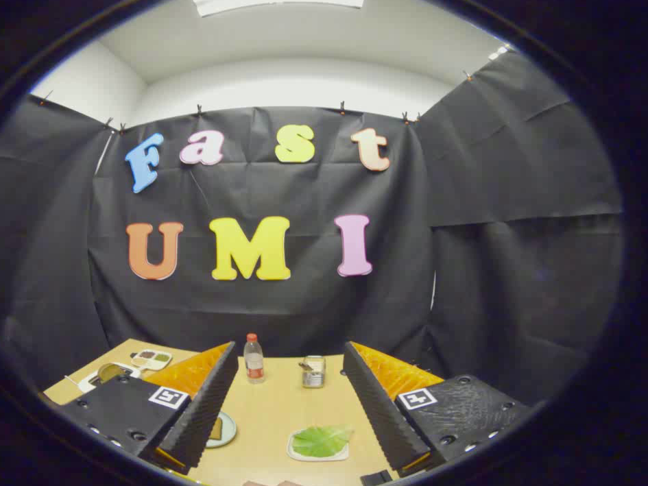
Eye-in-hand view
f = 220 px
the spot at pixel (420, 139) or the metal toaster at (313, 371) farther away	The spot at pixel (420, 139)
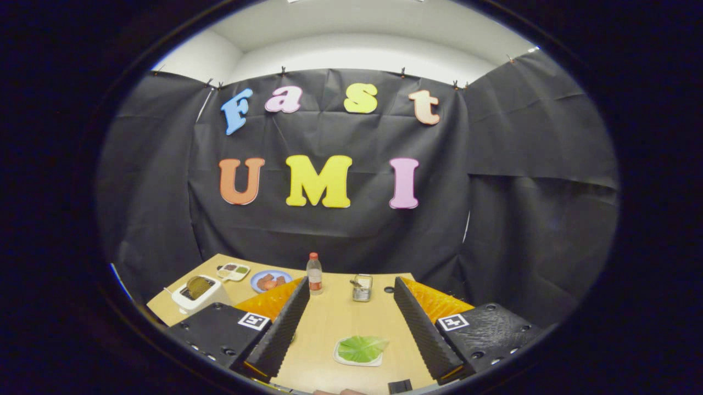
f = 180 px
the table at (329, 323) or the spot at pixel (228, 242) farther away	The spot at pixel (228, 242)
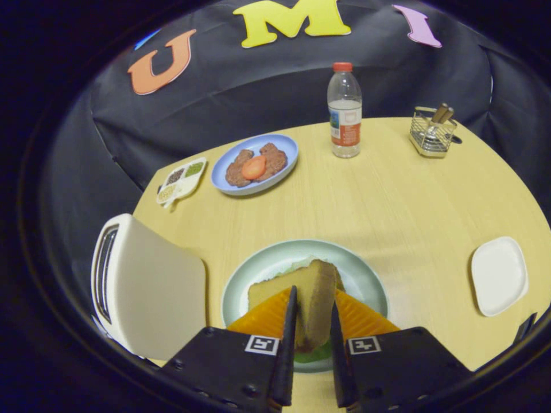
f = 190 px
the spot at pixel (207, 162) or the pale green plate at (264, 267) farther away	The spot at pixel (207, 162)
